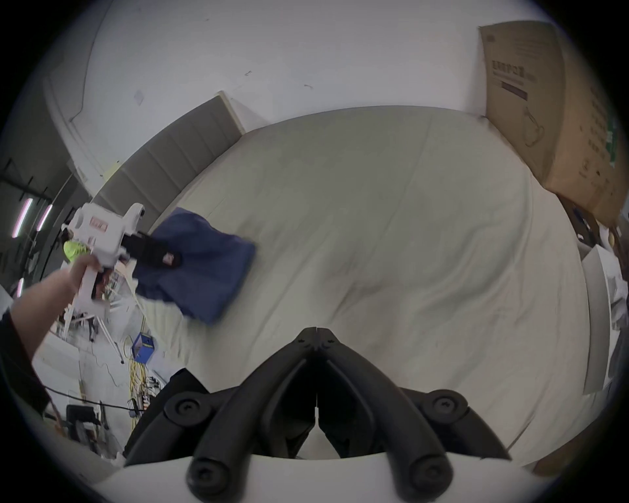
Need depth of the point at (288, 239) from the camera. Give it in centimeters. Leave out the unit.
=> 33.4
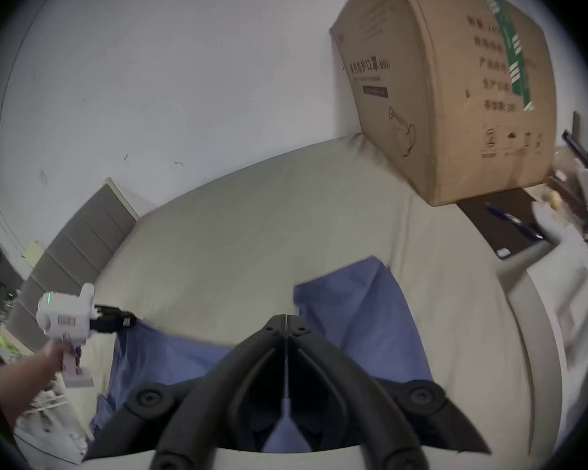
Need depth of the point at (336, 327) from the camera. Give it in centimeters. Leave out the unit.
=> 24.0
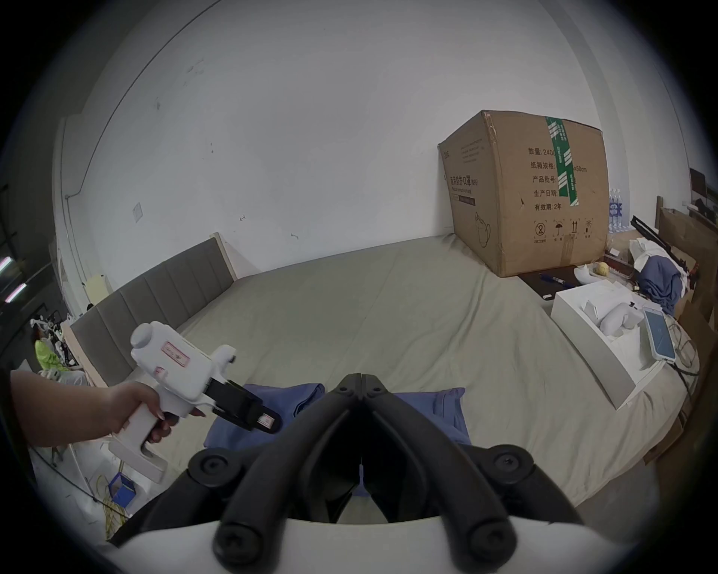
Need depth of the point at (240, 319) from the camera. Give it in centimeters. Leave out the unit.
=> 75.5
